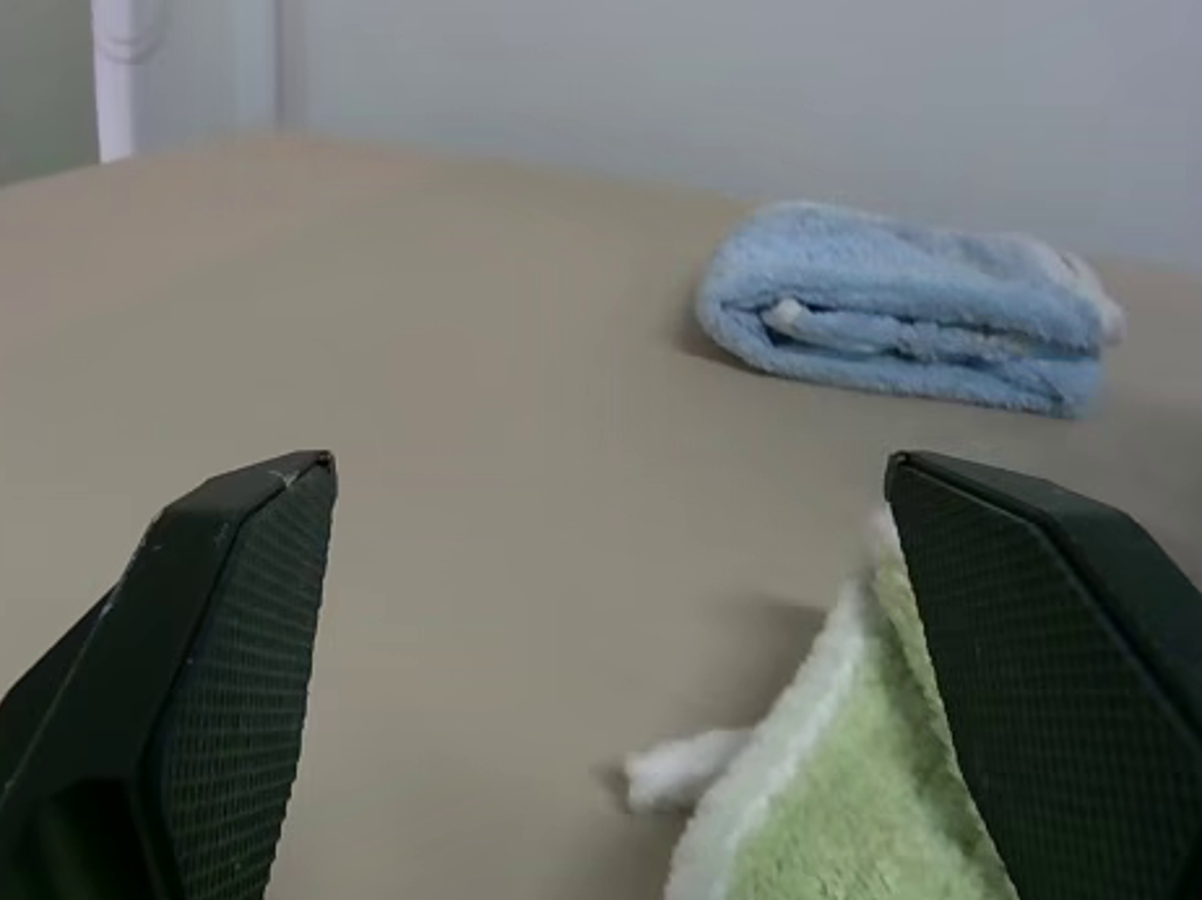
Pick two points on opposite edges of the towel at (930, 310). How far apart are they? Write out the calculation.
True size ≈ 16.5 cm
Edge pixels: (706, 276), (1118, 339)
Apparent size = √((1118 - 706)² + (339 - 276)²) = 417 px
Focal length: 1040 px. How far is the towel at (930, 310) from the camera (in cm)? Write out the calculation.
Distance from the camera = focal length × true size / apparent size = 1040 × 16.5 / 417 = 41.2 cm
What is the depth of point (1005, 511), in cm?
8.1
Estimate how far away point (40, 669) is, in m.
0.069
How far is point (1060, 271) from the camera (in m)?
0.436
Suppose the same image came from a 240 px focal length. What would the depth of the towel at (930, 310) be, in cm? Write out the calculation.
Distance from the camera = focal length × true size / apparent size = 240 × 16.5 / 417 = 9.5 cm
